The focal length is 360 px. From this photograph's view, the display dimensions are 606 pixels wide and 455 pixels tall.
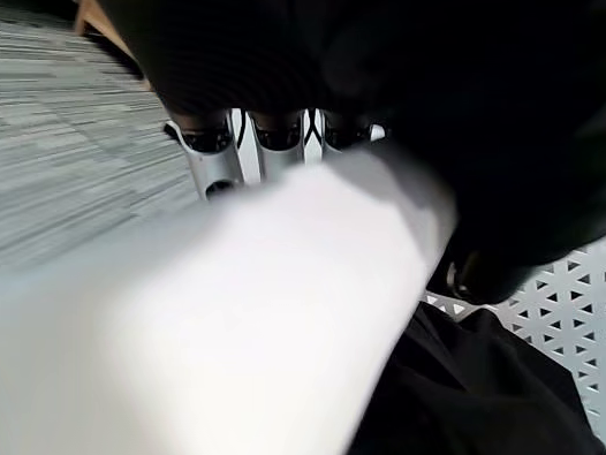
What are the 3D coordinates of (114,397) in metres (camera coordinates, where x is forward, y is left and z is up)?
(0.065, 0.035, -0.031)

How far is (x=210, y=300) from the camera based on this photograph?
7.3 cm

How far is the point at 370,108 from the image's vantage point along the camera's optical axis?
0.214 ft

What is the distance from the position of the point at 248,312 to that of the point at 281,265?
0.01 meters

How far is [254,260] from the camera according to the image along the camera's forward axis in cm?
7.5

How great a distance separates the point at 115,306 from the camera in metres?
0.07

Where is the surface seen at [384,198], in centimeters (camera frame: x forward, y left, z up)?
(8.4, -1.9, 0.7)

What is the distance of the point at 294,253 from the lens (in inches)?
3.10

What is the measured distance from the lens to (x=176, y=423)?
64 mm

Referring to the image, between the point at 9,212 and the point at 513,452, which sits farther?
the point at 9,212

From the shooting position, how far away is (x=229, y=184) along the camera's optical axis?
113 millimetres

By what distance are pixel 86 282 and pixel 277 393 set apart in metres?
0.04

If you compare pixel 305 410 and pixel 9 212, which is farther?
pixel 9 212

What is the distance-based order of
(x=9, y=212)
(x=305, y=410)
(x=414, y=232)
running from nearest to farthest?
(x=305, y=410) < (x=414, y=232) < (x=9, y=212)

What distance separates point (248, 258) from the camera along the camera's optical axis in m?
0.07

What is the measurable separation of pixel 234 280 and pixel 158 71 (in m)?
0.04

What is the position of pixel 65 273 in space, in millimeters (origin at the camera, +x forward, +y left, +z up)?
(77, 49, -10)

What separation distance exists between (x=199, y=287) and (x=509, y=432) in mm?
109

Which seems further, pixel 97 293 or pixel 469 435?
pixel 469 435

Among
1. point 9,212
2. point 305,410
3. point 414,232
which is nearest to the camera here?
point 305,410

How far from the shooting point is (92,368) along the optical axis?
0.07m

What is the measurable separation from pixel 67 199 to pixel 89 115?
0.40 metres
